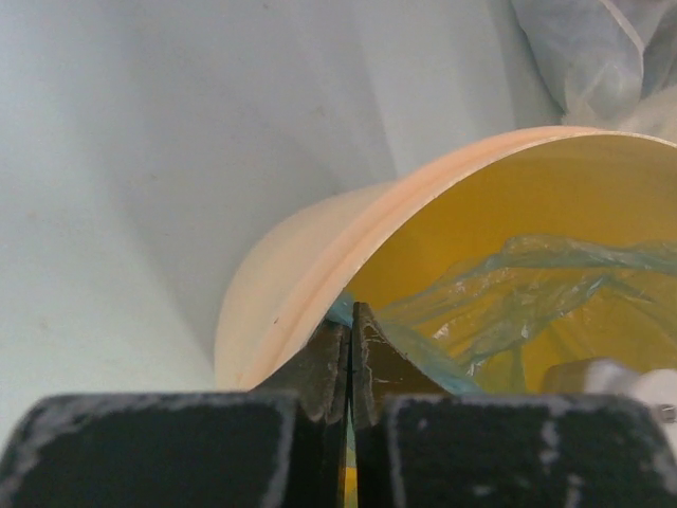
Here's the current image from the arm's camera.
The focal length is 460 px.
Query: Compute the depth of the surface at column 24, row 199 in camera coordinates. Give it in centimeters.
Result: 28.6 centimeters or so.
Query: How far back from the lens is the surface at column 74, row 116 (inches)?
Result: Looks like 11.8 inches.
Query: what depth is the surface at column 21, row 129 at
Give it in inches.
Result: Looks like 11.3 inches.
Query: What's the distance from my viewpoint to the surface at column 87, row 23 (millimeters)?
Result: Approximately 306 millimeters.
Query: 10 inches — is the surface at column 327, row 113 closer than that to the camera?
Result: nope
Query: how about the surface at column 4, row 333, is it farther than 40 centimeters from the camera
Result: nope
